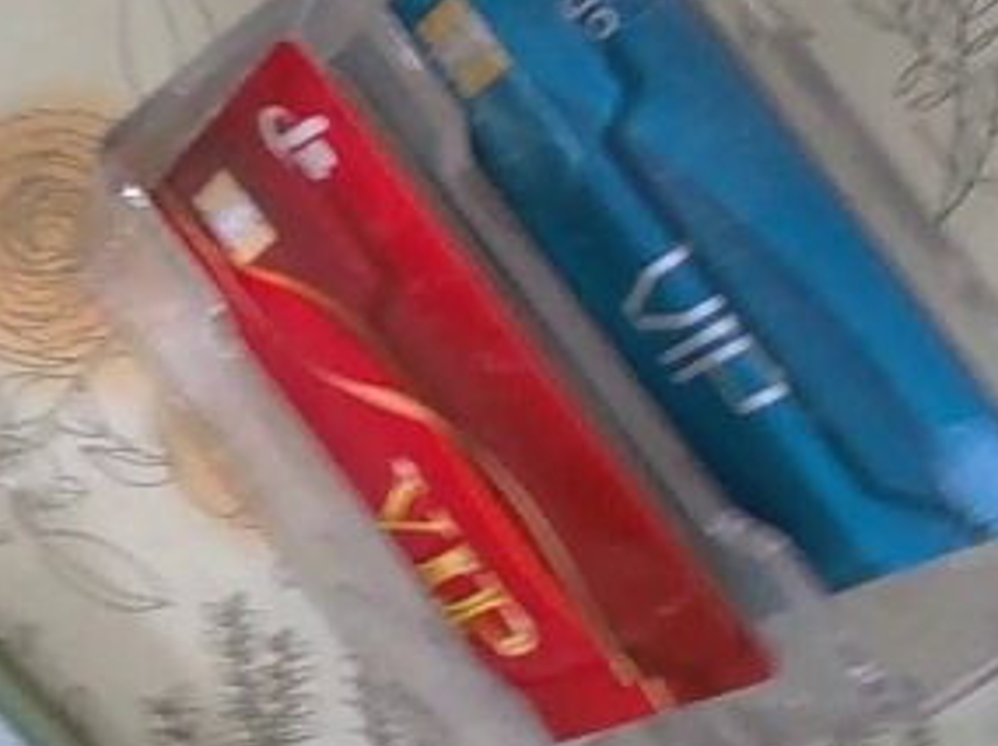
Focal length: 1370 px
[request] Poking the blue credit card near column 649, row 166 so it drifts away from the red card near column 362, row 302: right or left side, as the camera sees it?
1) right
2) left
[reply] 2
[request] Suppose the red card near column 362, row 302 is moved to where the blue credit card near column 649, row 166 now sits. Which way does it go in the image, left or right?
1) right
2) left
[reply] 1
